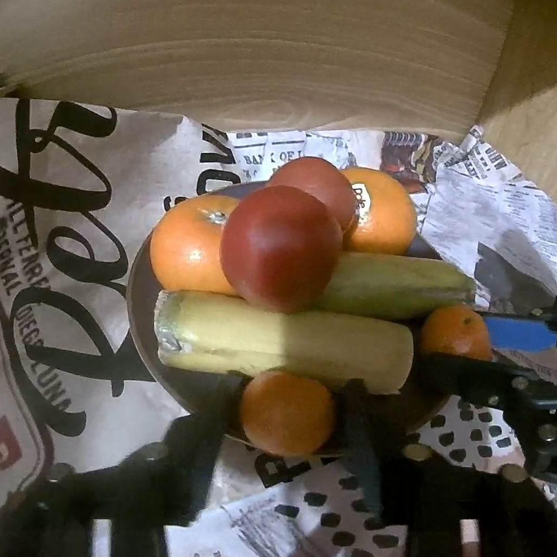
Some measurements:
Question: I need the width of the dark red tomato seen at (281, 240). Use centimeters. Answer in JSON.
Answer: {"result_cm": 4.3}

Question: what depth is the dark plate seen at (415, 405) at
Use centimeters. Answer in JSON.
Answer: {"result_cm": 14.4}

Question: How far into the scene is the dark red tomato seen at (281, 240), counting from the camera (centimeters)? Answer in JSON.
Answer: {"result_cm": 10.9}

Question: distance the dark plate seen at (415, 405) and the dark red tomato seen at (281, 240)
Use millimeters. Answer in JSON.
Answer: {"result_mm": 99}

